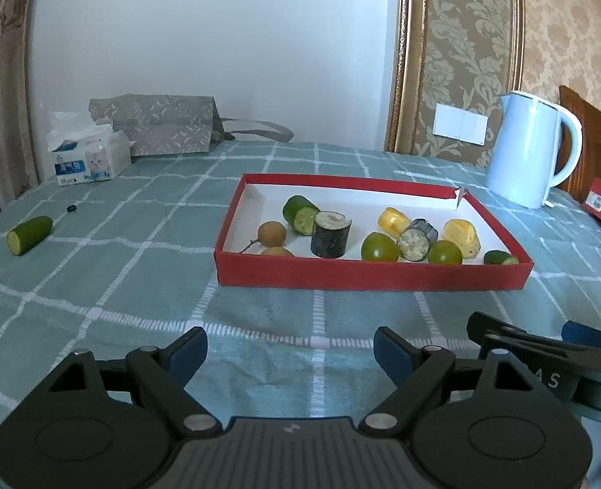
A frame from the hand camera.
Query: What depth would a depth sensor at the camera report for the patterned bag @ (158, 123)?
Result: 54.1 cm.
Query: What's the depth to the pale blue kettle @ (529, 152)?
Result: 47.5 cm.
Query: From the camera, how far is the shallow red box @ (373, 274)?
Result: 24.4 cm.
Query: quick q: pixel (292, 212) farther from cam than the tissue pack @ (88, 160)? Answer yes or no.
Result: No.
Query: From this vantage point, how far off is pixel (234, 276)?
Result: 24.2 cm.
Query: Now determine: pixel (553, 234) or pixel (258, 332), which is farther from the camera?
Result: Pixel (553, 234).
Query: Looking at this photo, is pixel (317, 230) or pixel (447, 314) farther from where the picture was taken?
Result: Pixel (317, 230).
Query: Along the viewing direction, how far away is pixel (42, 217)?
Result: 28.9 cm.
